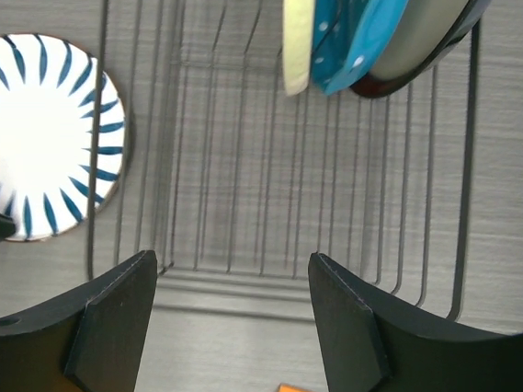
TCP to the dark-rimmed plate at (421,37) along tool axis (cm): 14.9
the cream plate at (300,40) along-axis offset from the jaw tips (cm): 12.5
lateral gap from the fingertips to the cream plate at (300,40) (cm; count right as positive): +3.8
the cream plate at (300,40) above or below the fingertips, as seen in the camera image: above
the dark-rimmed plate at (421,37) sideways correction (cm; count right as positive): +11.8
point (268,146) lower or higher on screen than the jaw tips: higher
